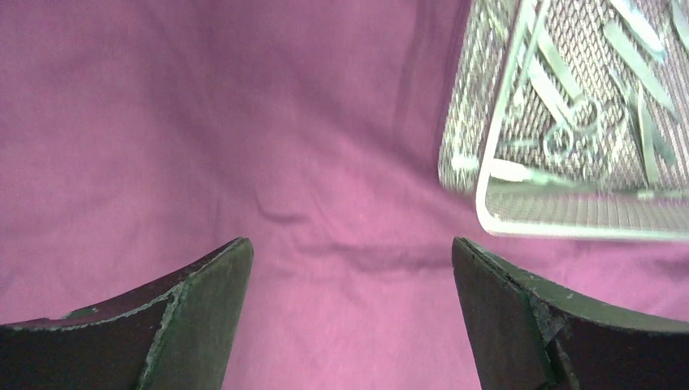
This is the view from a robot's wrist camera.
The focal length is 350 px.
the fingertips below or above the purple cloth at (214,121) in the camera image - Below
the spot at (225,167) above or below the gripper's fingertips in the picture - Above
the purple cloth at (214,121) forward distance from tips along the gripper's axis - 96 millimeters
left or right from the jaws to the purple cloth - Left
